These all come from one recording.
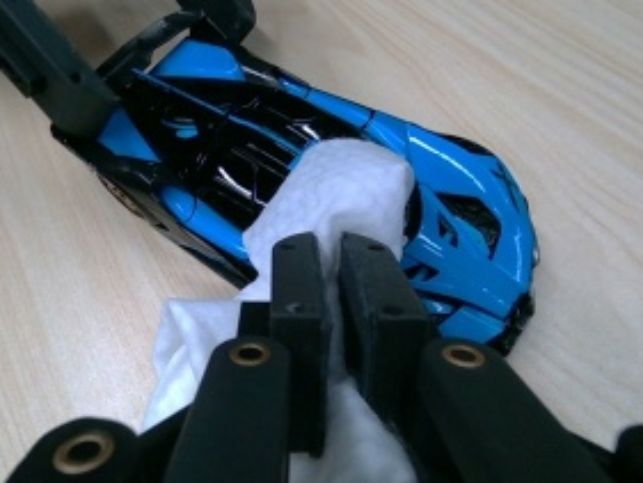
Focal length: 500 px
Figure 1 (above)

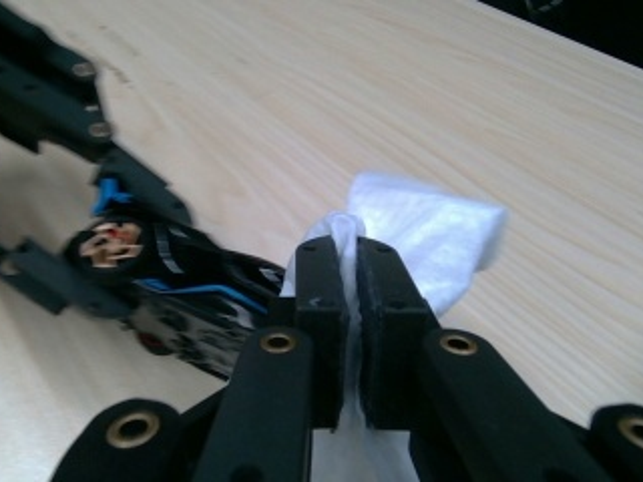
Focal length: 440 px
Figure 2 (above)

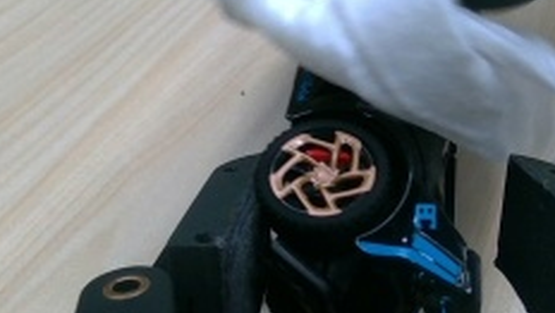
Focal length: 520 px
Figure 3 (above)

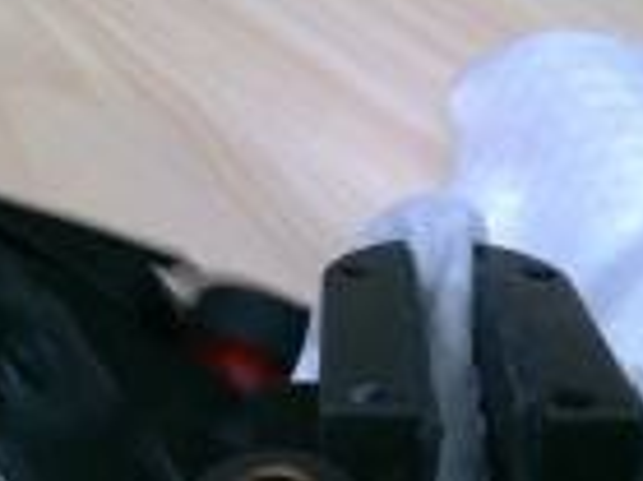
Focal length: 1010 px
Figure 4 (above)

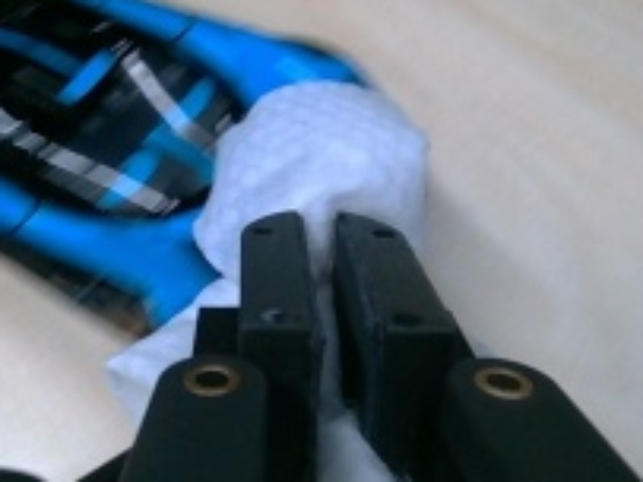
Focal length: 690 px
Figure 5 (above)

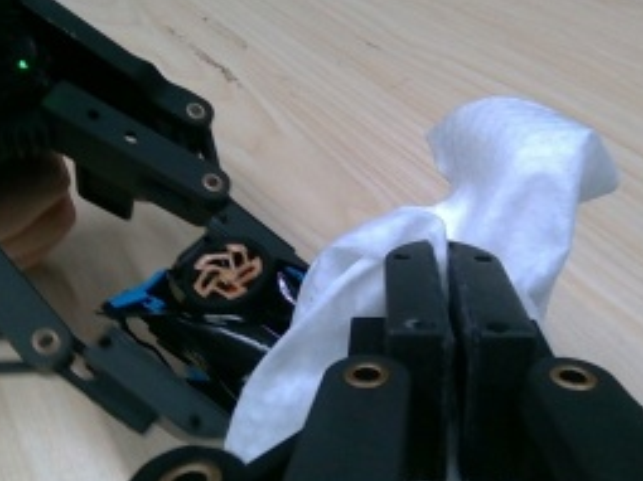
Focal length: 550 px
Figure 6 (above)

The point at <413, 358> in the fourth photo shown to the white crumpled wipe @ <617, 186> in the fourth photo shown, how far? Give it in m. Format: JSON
{"estimate_m": 0.031}
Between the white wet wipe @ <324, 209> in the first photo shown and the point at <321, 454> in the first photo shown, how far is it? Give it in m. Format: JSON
{"estimate_m": 0.041}
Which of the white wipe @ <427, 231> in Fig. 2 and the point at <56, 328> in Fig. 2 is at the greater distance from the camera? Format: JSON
{"estimate": "point at <56, 328> in Fig. 2"}
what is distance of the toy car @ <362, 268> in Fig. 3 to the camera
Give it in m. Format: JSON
{"estimate_m": 0.078}
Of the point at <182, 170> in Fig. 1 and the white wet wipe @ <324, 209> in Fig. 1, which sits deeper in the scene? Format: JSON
{"estimate": "point at <182, 170> in Fig. 1"}
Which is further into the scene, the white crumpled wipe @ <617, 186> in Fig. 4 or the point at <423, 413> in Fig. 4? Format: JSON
{"estimate": "white crumpled wipe @ <617, 186> in Fig. 4"}
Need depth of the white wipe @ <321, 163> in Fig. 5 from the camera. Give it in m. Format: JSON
{"estimate_m": 0.094}
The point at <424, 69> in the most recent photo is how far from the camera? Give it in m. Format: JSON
{"estimate_m": 0.306}
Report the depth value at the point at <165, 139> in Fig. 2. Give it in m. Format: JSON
{"estimate_m": 0.259}
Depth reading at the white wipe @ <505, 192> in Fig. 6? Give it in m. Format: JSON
{"estimate_m": 0.104}
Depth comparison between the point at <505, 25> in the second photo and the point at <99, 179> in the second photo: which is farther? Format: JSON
{"estimate": "point at <505, 25> in the second photo"}
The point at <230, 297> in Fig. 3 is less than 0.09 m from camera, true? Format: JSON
{"estimate": true}
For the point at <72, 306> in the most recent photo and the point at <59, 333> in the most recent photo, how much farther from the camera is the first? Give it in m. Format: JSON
{"estimate_m": 0.094}
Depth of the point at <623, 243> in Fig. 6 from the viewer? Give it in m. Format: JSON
{"estimate_m": 0.204}
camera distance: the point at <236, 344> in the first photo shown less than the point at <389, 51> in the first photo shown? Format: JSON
{"estimate": true}
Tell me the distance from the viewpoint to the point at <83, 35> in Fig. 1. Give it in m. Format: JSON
{"estimate_m": 0.231}
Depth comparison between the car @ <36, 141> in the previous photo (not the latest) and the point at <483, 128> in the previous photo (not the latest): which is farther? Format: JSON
{"estimate": "point at <483, 128> in the previous photo (not the latest)"}
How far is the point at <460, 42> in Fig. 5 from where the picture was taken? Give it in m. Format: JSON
{"estimate_m": 0.168}
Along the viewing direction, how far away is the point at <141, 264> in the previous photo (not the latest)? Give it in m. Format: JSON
{"estimate_m": 0.106}
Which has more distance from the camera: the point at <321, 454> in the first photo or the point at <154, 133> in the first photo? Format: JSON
{"estimate": "point at <154, 133> in the first photo"}
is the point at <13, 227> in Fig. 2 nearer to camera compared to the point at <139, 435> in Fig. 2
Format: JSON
{"estimate": false}
